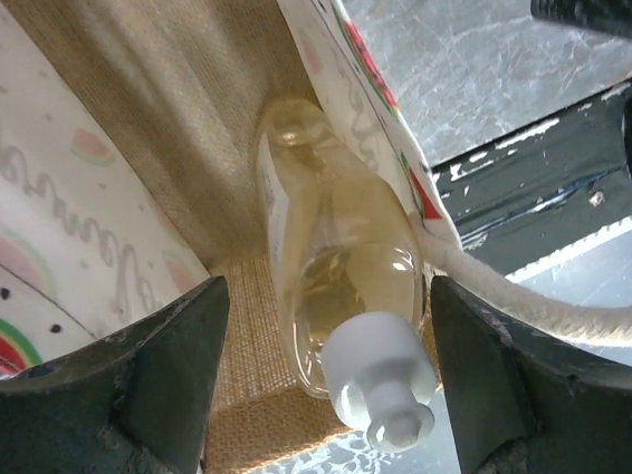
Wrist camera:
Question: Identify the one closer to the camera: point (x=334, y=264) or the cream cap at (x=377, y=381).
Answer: the cream cap at (x=377, y=381)

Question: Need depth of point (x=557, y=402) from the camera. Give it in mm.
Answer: 65 mm

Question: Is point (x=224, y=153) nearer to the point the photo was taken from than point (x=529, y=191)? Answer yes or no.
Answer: yes

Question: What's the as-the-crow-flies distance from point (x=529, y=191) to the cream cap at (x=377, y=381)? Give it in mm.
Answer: 253 mm

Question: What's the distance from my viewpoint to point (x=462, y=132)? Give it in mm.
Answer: 283 mm

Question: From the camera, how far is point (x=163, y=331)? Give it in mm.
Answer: 98 mm

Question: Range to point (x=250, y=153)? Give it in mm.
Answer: 262 mm

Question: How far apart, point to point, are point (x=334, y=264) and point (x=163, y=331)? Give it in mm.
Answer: 60 mm

